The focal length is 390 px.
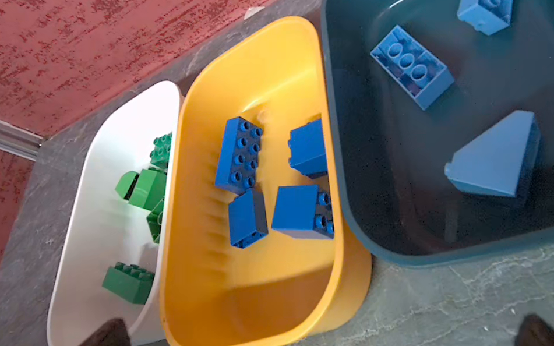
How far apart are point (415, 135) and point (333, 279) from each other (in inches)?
4.89

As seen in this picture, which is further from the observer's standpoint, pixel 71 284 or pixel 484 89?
pixel 71 284

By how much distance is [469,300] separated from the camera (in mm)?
240

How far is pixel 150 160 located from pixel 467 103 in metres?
0.389

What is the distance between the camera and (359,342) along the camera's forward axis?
27.8cm

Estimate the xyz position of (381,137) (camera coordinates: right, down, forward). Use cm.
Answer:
(8.2, -2.6, 29.8)

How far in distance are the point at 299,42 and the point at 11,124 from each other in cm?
69.2

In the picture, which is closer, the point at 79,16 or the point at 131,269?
the point at 131,269

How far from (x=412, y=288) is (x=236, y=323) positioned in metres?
0.148

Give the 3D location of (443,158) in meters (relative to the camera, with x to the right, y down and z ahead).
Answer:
(0.119, -0.010, 0.269)

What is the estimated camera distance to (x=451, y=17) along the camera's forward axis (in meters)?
0.295

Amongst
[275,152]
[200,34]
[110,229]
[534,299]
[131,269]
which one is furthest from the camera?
[200,34]

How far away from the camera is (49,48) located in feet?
1.995

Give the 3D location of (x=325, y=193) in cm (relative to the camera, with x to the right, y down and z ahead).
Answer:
(3.8, 1.3, 29.6)

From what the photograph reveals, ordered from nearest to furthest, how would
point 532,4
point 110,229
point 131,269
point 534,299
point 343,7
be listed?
point 534,299 < point 532,4 < point 343,7 < point 131,269 < point 110,229

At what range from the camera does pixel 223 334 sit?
0.322m

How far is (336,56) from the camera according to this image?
0.291 metres

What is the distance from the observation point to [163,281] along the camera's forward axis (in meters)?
0.325

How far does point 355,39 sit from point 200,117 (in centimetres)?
17.0

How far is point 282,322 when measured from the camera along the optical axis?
31.7 centimetres

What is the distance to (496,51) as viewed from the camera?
26.4 centimetres

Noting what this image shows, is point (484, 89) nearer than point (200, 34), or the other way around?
point (484, 89)

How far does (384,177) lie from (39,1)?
50.5cm
